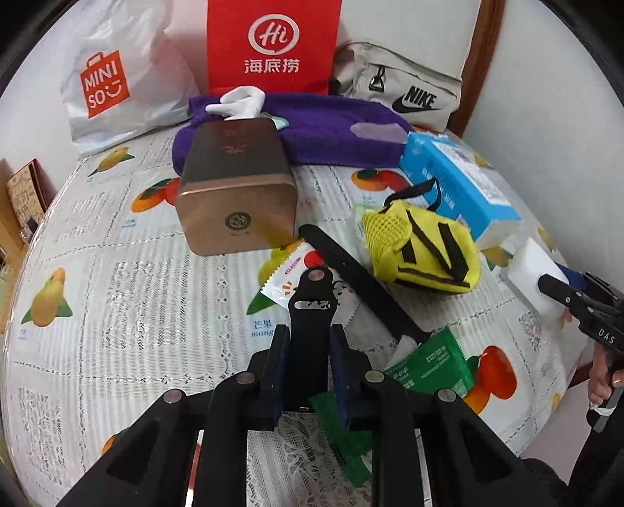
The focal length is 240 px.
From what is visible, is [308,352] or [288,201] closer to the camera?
[308,352]

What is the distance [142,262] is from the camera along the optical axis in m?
0.162

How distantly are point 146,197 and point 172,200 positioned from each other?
0.038 m

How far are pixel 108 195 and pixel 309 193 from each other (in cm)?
24.3

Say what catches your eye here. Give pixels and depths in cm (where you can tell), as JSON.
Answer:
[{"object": "black strap", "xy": [351, 273], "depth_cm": 17.6}, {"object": "purple towel", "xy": [332, 125], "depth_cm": 33.9}, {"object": "bronze box", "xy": [234, 183], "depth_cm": 13.4}, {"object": "small white sachet", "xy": [289, 277], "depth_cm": 16.9}, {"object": "white plastic shopping bag", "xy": [117, 78]}]

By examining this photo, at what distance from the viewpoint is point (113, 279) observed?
0.148m

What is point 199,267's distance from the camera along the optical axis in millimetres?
168

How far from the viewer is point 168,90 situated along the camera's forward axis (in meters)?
0.244

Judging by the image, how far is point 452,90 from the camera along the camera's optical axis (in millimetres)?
384

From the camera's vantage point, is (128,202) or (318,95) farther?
(318,95)

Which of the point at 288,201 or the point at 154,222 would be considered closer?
the point at 288,201

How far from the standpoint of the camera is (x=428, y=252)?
0.531 ft

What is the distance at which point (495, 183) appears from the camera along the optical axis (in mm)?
358

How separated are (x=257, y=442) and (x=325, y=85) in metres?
0.517

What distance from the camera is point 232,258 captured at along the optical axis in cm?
17.7

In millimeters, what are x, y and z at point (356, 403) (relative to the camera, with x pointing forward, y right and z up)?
(67, 15, -42)

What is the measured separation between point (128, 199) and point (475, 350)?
36.7cm

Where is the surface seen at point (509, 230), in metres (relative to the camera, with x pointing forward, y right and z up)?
(0.202, 0.234, 0.047)
